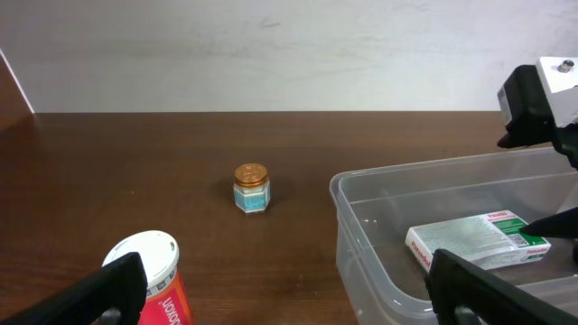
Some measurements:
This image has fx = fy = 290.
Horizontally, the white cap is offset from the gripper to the left.
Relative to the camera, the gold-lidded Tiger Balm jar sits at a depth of 34.0 centimeters.
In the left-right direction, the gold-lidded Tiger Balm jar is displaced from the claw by 4.4 centimeters to the left.
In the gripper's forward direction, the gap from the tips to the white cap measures 5.6 centimeters.
